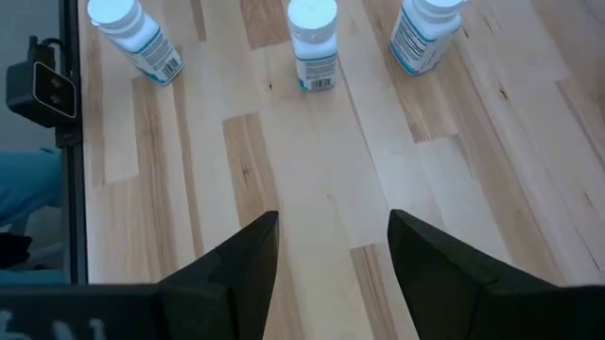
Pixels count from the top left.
Depth reading at the surface at column 239, row 223? Report lengths in inches. A rough figure will do. 11 in
What depth would a depth sensor at the camera report for the surface at column 394, row 191? Report lengths in inches. A rough figure will do. 11 in
Quick sanity check: the surface at column 152, row 43 more than 26 in out from the camera? Yes or no? no
The surface at column 80, row 272 is how far from the camera? Report lengths in inches. A rough figure will do. 11 in
Is the surface at column 481, row 168 less than 8.1 in out from the lens? Yes or no? no
Guess how far the surface at column 475, row 146 is from the lens. Report lengths in inches. A rough figure will do. 11 in
